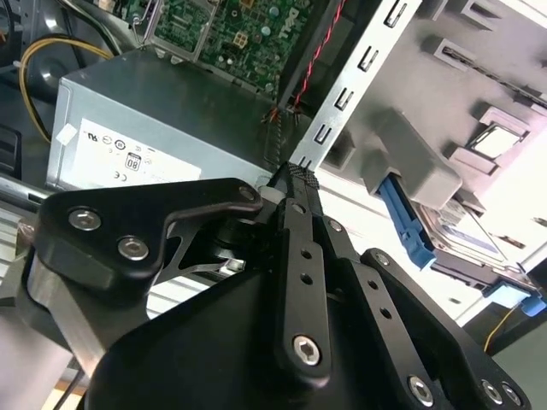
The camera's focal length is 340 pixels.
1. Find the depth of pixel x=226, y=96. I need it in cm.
around 29.1cm
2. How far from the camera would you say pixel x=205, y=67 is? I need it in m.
around 0.316m
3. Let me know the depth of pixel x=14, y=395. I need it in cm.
around 37.8cm
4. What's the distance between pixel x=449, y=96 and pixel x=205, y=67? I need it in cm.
around 23.9cm
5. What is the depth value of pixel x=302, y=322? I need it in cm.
around 6.9cm
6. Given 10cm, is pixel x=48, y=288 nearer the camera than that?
yes
